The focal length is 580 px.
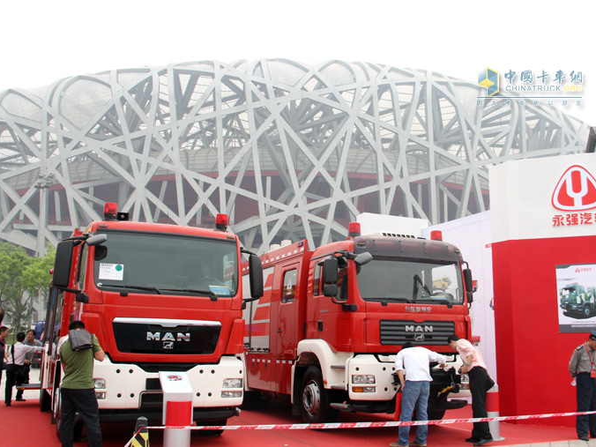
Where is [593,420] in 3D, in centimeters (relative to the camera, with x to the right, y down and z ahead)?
(425, 284, 835)

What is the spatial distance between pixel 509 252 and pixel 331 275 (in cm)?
396

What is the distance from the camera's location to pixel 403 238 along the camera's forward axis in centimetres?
917

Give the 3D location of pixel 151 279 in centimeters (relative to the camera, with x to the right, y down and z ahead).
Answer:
(-183, 69, 727)

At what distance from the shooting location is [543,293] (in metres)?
9.99

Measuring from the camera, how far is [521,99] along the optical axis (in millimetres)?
46122

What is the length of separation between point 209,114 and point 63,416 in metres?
37.9

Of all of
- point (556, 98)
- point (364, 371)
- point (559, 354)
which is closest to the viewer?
point (364, 371)

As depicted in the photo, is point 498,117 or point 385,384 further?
point 498,117

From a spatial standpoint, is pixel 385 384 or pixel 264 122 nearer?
pixel 385 384

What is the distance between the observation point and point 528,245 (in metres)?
10.3

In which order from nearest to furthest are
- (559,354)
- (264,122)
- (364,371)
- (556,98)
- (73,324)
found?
(73,324), (364,371), (559,354), (556,98), (264,122)

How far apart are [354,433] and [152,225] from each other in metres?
4.37

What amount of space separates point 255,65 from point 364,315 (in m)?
39.4

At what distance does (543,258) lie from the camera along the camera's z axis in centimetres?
1010

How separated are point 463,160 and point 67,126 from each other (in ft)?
99.0

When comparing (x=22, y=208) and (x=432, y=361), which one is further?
(x=22, y=208)

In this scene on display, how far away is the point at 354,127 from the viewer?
1719 inches

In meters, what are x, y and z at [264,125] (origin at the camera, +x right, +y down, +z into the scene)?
(-2.41, -7.13, 42.55)

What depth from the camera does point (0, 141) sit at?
150ft

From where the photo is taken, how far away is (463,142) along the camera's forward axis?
46039mm

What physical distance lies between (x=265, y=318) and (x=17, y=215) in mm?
40410

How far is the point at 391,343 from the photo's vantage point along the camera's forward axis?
27.6ft
